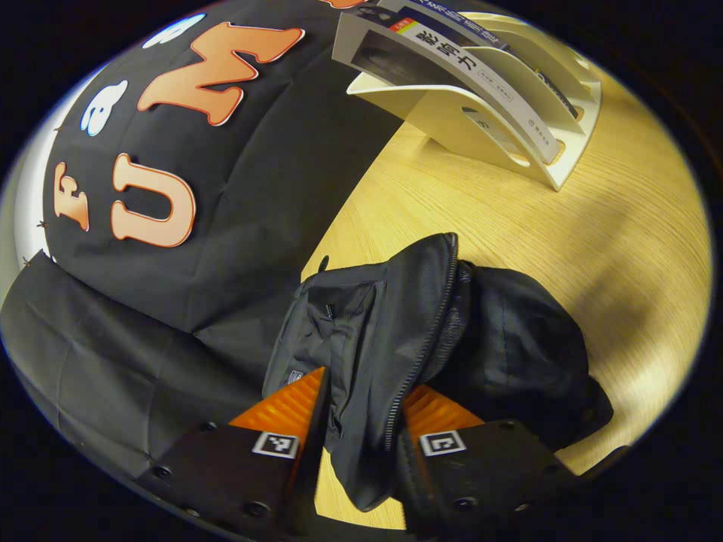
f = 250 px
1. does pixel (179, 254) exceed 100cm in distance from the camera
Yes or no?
no
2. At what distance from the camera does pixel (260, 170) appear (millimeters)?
512mm.
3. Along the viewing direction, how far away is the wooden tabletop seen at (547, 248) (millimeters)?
Approximately 153mm.
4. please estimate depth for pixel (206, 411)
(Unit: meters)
That's 0.586m.
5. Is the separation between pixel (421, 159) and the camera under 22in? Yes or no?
yes
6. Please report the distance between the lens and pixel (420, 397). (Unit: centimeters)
Approximately 9.9cm.
